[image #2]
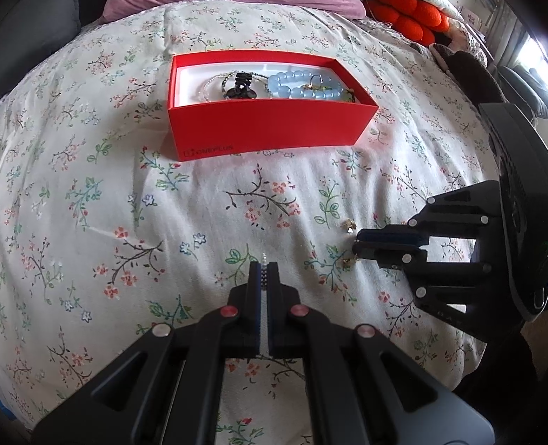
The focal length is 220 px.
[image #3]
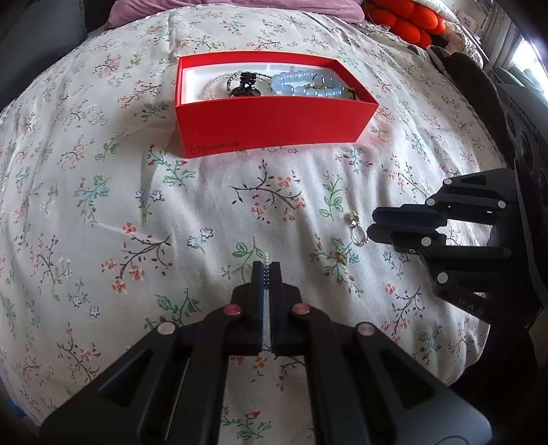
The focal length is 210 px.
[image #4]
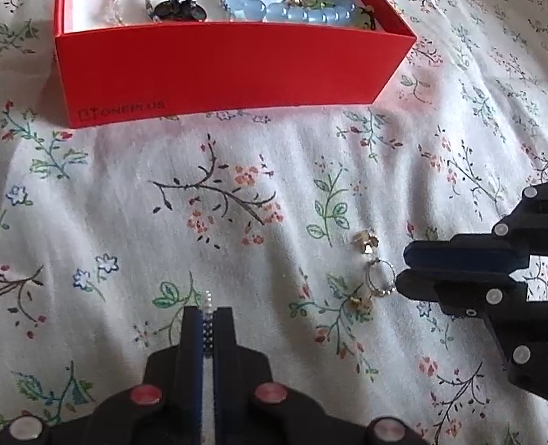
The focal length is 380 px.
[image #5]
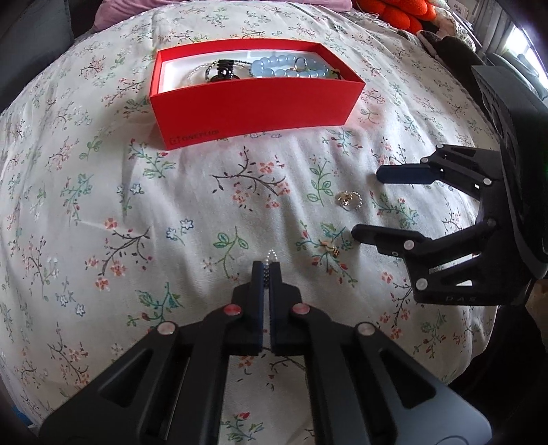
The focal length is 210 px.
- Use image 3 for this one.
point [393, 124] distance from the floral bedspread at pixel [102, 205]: 0.340 m
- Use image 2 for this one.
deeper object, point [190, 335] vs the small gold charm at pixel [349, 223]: The small gold charm at pixel [349, 223]
